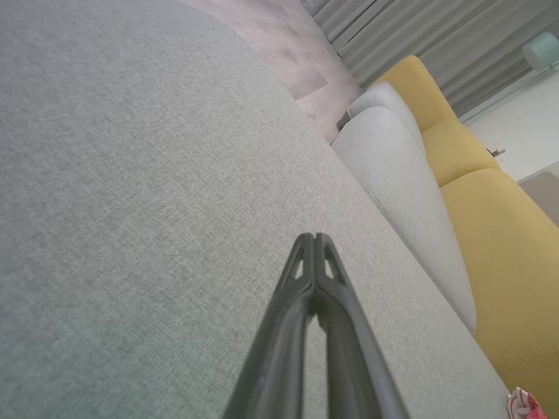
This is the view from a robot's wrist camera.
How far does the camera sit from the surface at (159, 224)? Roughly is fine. 15 centimetres
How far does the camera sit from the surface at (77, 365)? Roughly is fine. 11 centimetres
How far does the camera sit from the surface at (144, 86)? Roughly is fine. 20 centimetres
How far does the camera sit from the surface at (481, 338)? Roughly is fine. 70 centimetres
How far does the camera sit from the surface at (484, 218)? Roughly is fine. 108 centimetres
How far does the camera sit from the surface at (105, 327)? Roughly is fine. 12 centimetres
